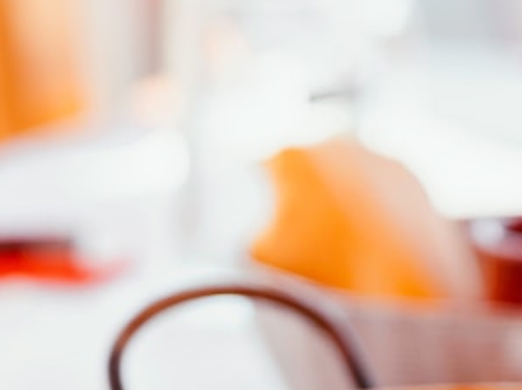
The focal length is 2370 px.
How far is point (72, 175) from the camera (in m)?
1.26
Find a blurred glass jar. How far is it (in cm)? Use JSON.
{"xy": [270, 67], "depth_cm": 104.6}
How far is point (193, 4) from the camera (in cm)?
105.0
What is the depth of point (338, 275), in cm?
90.5
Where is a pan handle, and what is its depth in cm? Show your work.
Position in the image: (244, 291)
Opposite edges: (111, 350), (345, 322)
Span in pixels = sqrt((345 - 111)^2 + (350 - 322)^2) = 236 px
Real span: about 7.9 cm
Depth = focal length * real span / span in pixels = 2370 * 7.9 / 236 = 79.3 cm
